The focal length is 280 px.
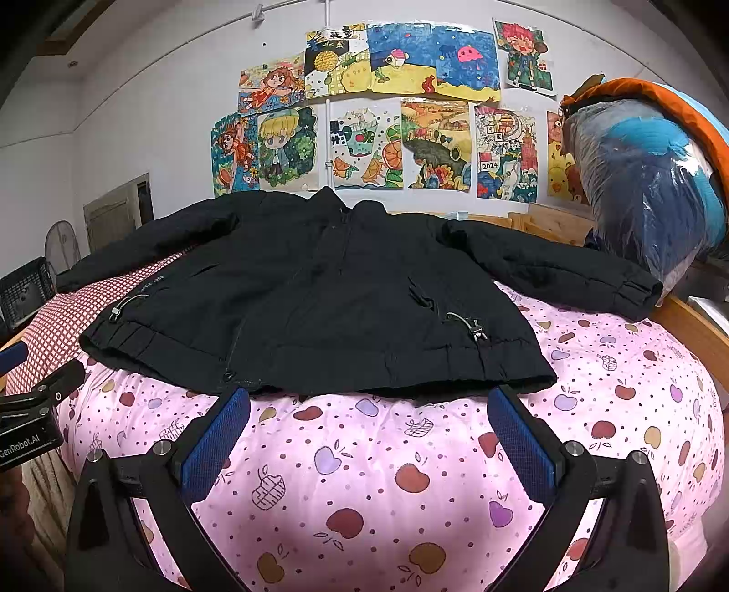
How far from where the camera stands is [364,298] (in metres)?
0.277

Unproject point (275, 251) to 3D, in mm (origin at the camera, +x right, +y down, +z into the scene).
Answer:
(-158, -98, 461)

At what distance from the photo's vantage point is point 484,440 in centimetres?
15.1

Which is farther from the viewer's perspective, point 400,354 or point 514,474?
point 400,354

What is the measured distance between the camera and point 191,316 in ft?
0.782

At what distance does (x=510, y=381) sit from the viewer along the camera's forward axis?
16.0 cm

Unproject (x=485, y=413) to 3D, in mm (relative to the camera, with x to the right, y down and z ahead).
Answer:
(82, 73, 171)

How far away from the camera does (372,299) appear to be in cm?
27.2

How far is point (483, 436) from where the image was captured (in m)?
0.154

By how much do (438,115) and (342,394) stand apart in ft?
3.407

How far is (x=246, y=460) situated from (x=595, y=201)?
588 millimetres

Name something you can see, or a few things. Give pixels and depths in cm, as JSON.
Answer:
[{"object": "pink apple-print quilt", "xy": [374, 464], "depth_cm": 14.0}, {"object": "black jacket", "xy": [315, 296], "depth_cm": 30.0}]

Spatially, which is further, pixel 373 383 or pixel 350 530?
pixel 373 383

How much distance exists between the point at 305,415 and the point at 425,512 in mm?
97

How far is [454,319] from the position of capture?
231mm

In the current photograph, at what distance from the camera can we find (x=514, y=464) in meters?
0.076

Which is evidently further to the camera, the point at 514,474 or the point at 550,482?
the point at 514,474

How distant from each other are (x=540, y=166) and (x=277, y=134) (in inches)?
41.46
